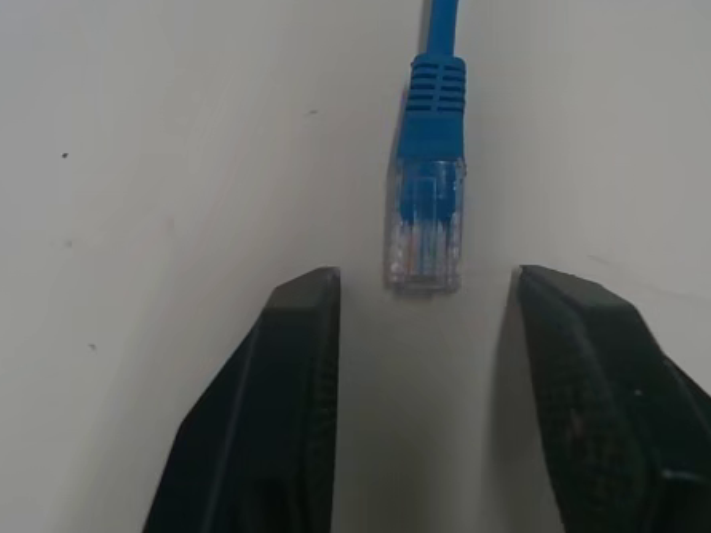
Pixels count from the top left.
Checking: how far is the spot at pixel (593, 337) from the spot at pixel (275, 122), in inches? Roughly is fine. Answer in JSON.
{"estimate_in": 3}
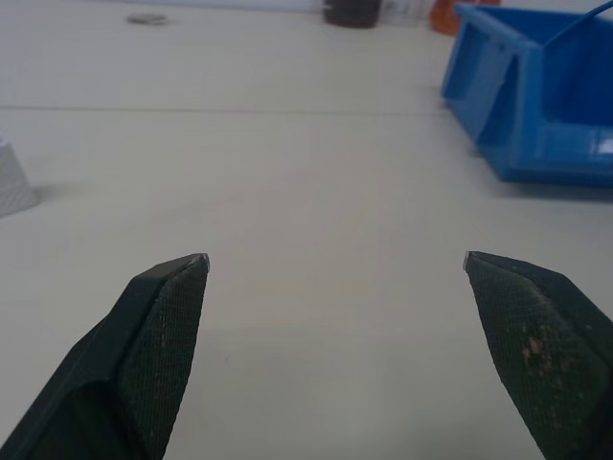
Checking: how far is the spot at pixel (379, 20) from the spot at pixel (516, 381), in inches? Roughly is fine. Answer in JSON.
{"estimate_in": 25}
